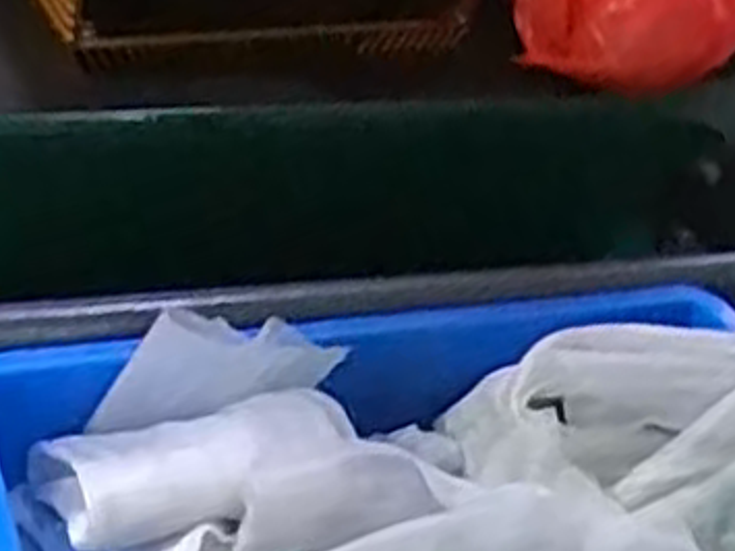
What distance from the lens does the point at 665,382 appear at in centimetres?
41.3

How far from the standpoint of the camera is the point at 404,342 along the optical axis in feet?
1.518

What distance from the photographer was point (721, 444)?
407mm

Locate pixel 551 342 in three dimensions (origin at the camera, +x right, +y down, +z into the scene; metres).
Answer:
(0.055, 0.020, 0.412)

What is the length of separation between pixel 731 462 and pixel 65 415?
205 millimetres

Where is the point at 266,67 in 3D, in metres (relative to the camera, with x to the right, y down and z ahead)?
(-0.042, -0.086, 0.542)

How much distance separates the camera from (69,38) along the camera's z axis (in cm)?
49.6

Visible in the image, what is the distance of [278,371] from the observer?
425 millimetres

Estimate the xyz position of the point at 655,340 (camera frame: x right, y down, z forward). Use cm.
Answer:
(8.7, 2.0, 41.5)

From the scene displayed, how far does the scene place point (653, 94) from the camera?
0.577 metres

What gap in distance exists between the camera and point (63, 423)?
422mm

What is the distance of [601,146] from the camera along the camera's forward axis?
0.595m

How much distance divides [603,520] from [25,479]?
18.3cm

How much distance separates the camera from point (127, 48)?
52.0 centimetres
